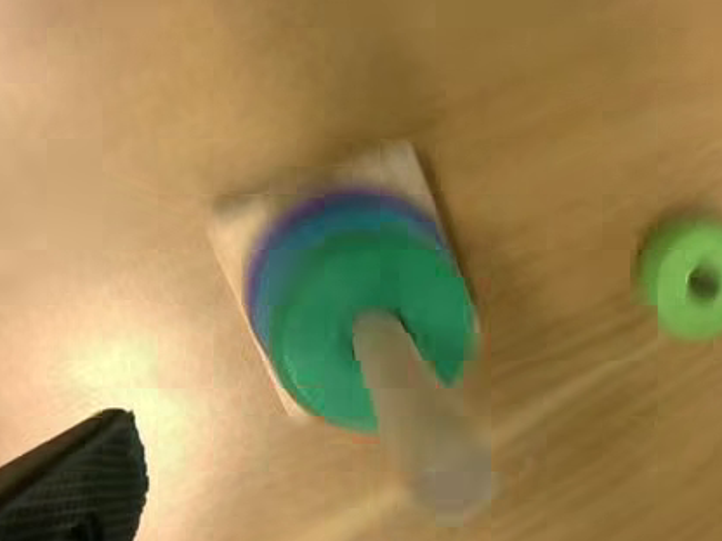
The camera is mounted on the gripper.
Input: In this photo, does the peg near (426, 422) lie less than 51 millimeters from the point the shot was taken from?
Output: No.
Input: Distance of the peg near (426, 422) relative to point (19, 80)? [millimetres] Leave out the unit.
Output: 220
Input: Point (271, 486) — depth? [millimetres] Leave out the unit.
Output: 299
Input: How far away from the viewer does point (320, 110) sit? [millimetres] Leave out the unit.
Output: 275
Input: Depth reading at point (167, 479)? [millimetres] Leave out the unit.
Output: 293
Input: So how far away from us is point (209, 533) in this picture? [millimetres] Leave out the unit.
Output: 299
